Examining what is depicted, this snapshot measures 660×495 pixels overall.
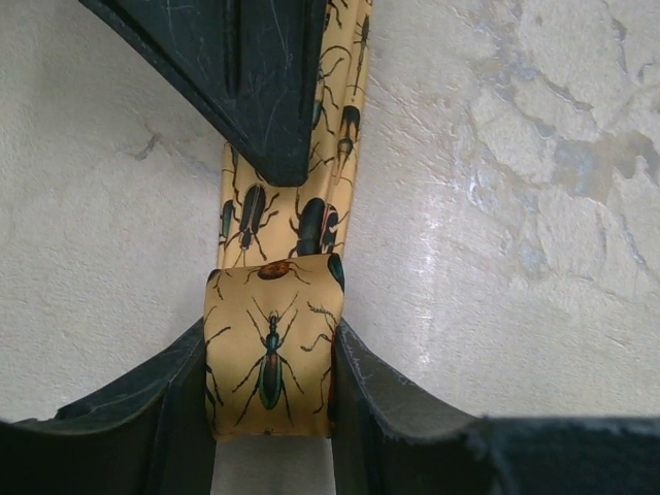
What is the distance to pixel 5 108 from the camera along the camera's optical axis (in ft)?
0.51

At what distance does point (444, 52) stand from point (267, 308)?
0.14m

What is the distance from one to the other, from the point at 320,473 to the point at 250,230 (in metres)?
0.09

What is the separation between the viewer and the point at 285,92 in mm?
128

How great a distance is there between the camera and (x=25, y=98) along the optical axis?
0.16 meters

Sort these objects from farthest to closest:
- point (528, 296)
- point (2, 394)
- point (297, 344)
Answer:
point (528, 296) > point (2, 394) > point (297, 344)

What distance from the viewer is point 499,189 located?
0.592 feet

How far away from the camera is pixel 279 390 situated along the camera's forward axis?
0.374 feet

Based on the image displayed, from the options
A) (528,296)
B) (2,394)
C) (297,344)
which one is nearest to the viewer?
(297,344)

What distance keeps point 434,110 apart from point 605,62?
0.271 ft

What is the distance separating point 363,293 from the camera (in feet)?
0.54

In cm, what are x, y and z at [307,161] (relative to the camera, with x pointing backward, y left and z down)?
(-14.2, 0.7, -2.7)

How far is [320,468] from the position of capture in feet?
0.49

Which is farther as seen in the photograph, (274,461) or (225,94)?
(274,461)

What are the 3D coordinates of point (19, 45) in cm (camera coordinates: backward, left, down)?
(-16.1, 11.9, -7.7)

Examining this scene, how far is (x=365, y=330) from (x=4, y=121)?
15.3 cm

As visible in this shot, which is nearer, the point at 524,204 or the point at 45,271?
the point at 45,271

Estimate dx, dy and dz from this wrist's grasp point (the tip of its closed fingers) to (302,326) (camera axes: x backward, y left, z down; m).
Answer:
(0.029, -0.010, -0.004)

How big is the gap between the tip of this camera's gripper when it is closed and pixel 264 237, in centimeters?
3.0

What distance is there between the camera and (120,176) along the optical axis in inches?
6.22

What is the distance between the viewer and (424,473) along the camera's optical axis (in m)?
0.05

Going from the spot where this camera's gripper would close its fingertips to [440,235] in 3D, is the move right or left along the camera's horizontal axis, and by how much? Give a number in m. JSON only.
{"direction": "right", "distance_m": 0.060}

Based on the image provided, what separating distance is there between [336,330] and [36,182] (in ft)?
0.40

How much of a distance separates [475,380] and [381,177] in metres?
0.08

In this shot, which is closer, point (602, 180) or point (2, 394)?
point (2, 394)

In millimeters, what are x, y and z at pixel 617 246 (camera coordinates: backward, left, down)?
(-184, -114, 0)

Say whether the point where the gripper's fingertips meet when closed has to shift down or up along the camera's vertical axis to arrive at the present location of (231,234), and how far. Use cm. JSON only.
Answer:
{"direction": "up", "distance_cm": 2.9}
